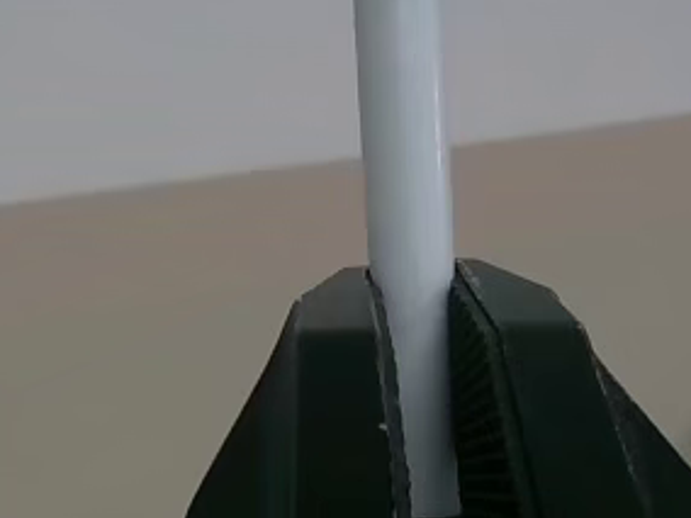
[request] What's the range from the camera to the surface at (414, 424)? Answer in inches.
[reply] Approximately 3.5 inches
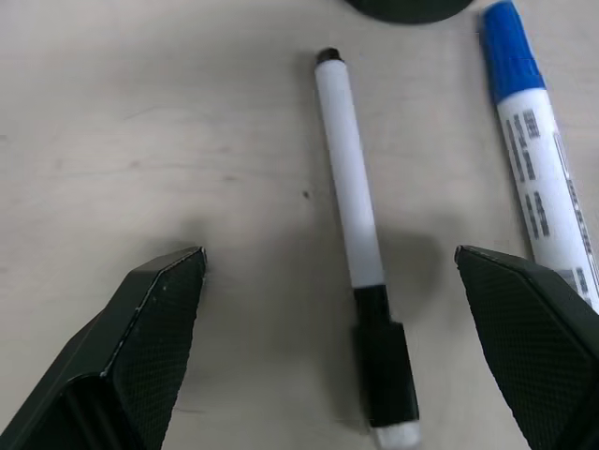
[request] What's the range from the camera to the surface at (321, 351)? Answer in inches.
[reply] Approximately 3.9 inches
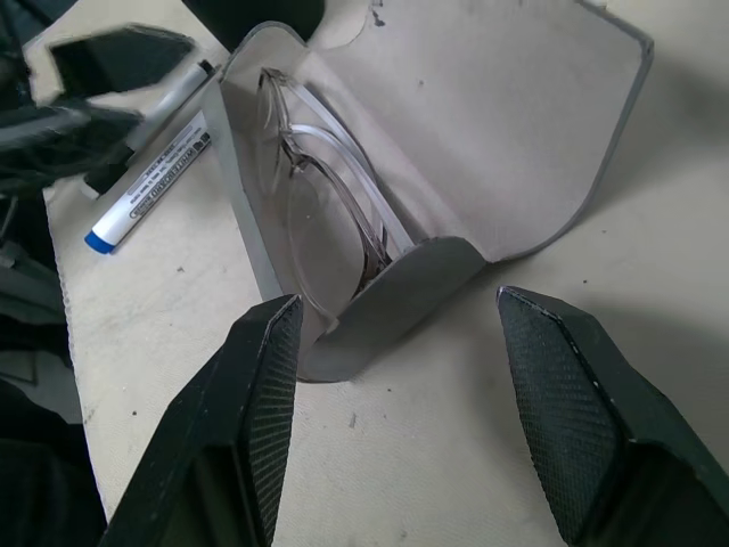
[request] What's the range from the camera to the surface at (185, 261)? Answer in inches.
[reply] Approximately 8.0 inches
